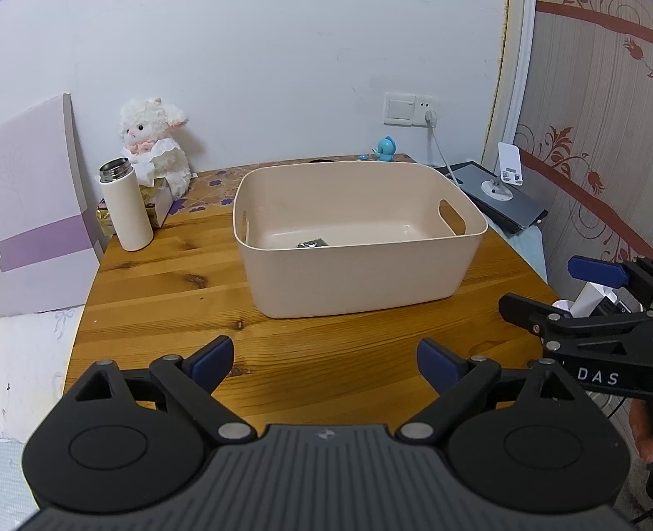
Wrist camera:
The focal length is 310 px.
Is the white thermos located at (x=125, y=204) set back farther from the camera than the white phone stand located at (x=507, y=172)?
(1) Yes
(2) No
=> (2) No
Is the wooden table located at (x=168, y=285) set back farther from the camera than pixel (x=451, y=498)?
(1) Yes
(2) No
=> (1) Yes
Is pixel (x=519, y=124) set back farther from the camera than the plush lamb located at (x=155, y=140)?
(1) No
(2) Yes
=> (2) Yes
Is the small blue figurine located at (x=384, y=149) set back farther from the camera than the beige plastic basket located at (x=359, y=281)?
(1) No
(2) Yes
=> (2) Yes
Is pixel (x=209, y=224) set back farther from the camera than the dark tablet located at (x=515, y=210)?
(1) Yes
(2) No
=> (2) No
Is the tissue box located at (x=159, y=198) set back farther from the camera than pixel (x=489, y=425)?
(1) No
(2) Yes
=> (2) Yes
